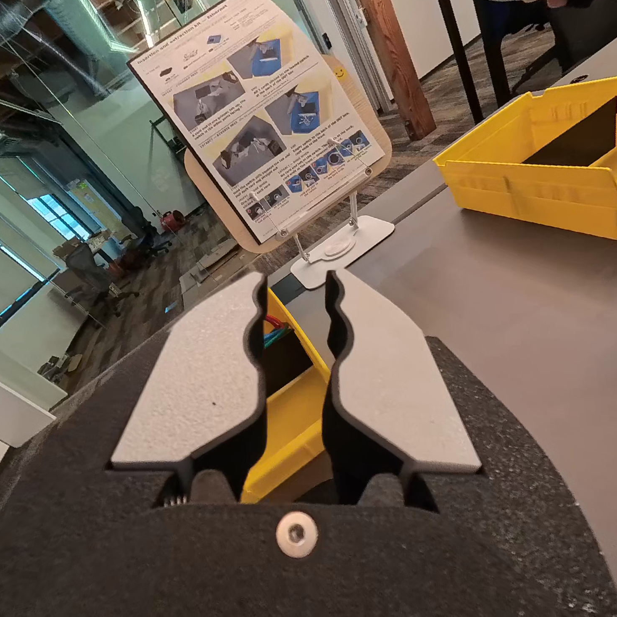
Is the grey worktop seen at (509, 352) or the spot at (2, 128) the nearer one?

The grey worktop seen at (509, 352) is closer.

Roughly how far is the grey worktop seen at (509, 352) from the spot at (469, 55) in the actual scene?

Around 558cm.

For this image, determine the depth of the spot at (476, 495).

Looks like 6cm.

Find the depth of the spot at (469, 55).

It's about 439cm away.

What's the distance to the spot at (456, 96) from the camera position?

I'd say 347cm.

